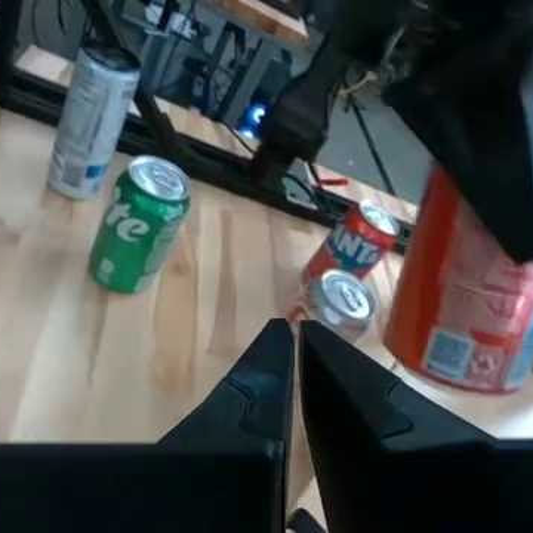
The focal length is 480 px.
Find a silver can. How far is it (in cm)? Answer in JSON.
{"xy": [105, 79], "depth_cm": 43.3}
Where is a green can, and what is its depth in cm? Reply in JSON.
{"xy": [141, 222], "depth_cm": 39.4}
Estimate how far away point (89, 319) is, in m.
0.421
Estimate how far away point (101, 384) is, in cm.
38.4
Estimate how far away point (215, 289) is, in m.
0.521
